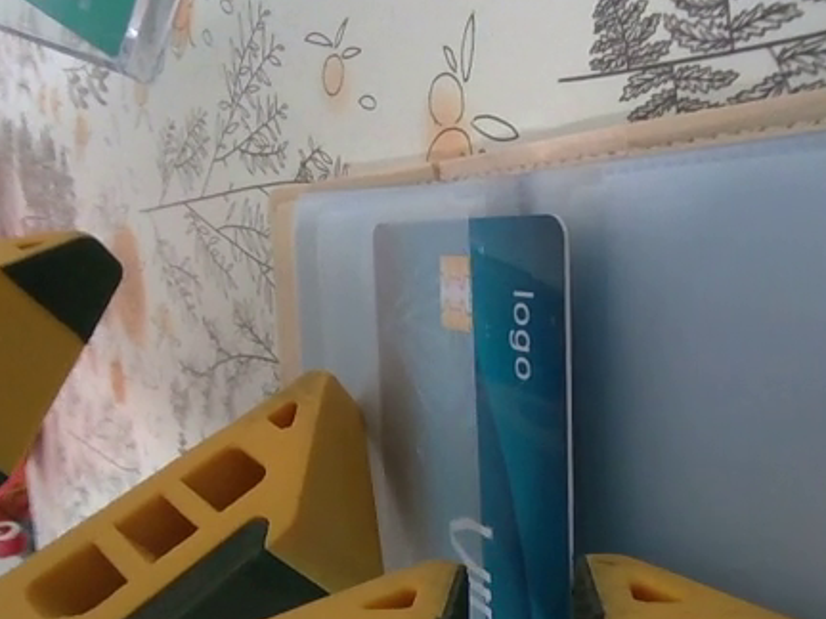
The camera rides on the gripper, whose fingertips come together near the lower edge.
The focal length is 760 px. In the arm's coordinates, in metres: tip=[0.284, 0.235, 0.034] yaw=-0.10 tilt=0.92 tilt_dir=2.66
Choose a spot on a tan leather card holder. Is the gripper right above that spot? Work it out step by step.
Tan leather card holder: pixel (823, 436)
Spot straight below the gripper: (550, 584)
Offset right in the picture: about 0.030 m
Offset up in the picture: about 0.025 m
Picture right, in the arm's axes = (cos(yaw), sin(yaw)) = (cos(-0.10), sin(-0.10)) = (0.995, -0.100)
Picture up, in the arm's axes = (-sin(yaw), cos(yaw)) = (0.100, 0.995)
Move = offset right * picture right + offset up * picture up = 0.030 * (0.995, -0.100) + 0.025 * (0.100, 0.995) = (0.032, 0.022) m
Goal = tip + move = (0.284, 0.235) + (0.032, 0.022) = (0.316, 0.257) m
Distance to move = sqrt(0.032^2 + 0.022^2) = 0.039 m
Lined up (within 0.02 m)? 0.039 >= 0.02, so no
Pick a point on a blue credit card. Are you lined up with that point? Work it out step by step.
Blue credit card: pixel (521, 342)
Spot straight below the gripper: (550, 584)
Offset right in the picture: about -0.006 m
Offset up in the picture: about 0.031 m
Picture right, in the arm's axes = (cos(yaw), sin(yaw)) = (cos(-0.10), sin(-0.10)) = (0.995, -0.100)
Picture up, in the arm's axes = (-sin(yaw), cos(yaw)) = (0.100, 0.995)
Move = offset right * picture right + offset up * picture up = -0.006 * (0.995, -0.100) + 0.031 * (0.100, 0.995) = (-0.003, 0.031) m
Goal = tip + move = (0.284, 0.235) + (-0.003, 0.031) = (0.281, 0.266) m
Distance to move = sqrt((-0.003)^2 + 0.031^2) = 0.031 m
Lined up (within 0.02 m)? 0.031 >= 0.02, so no
